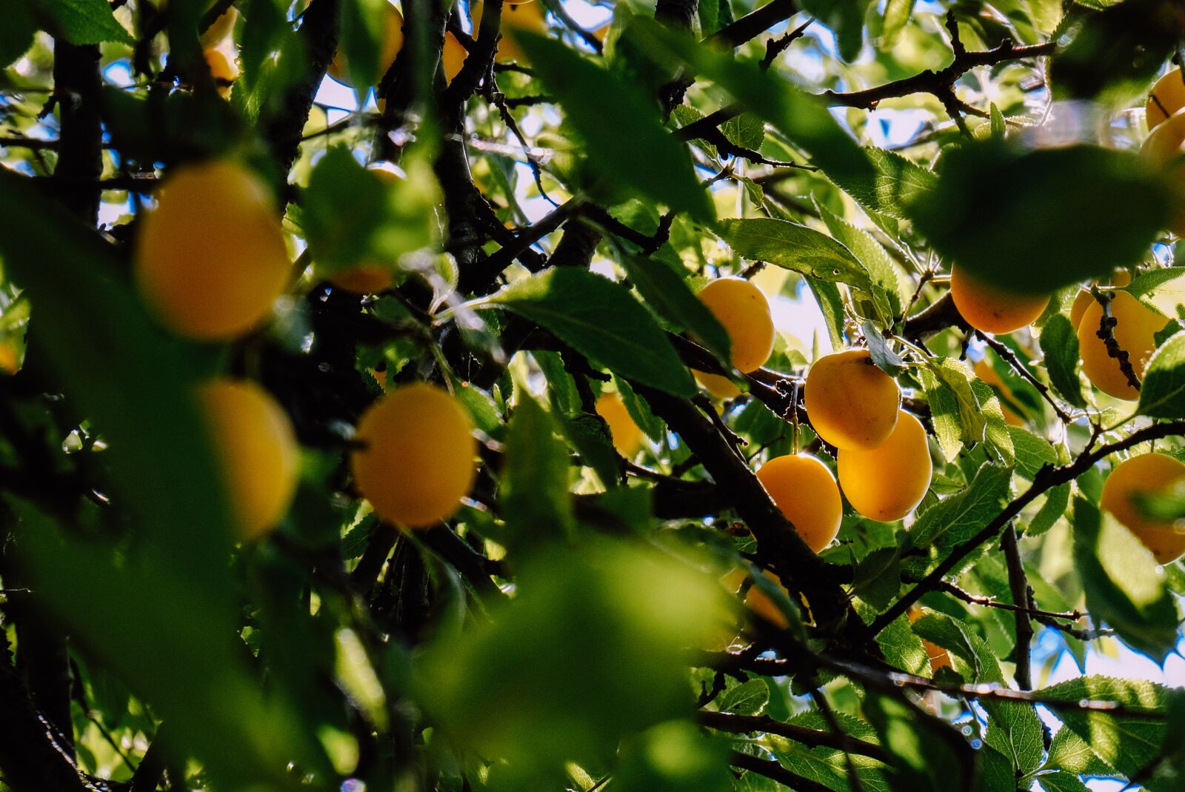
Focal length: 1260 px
**Planning a pinch grasp on the dark brown branch at pixel (791, 733): how wide is it?**
0.006 metres

**Planning a pinch grasp on the ripe yellow fruit at pixel (212, 253): how wide is it?**
0.030 metres

**Quick one: depth of the ripe yellow fruit at pixel (212, 253)?**
0.254 metres

